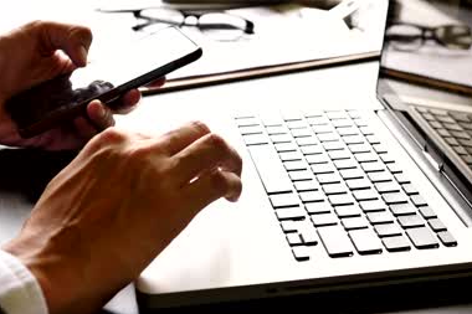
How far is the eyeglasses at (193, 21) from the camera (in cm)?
115.8
